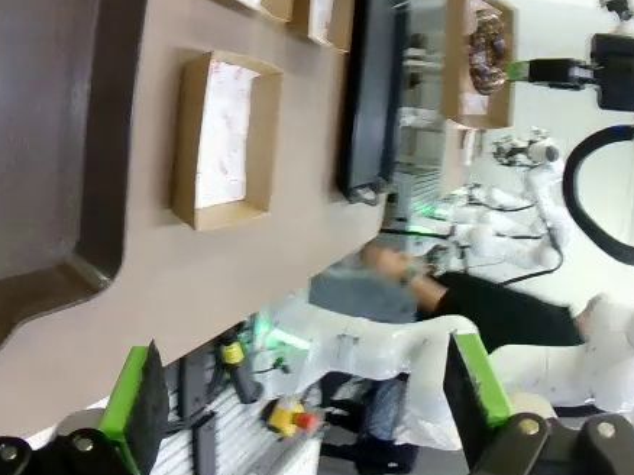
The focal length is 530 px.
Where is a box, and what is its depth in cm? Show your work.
Pixel: (267, 84)
Edge pixels: (219, 227), (233, 53)
Span in pixels = √((233 − 219)² + (227 − 53)²) = 175 px
True span ≈ 15.5 cm
Distance from the camera = focal length × true span ÷ span in pixels = 530 × 15.5 ÷ 175 = 46.9 cm
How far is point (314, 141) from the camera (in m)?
0.688
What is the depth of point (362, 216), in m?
0.948
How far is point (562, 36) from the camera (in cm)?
413.4
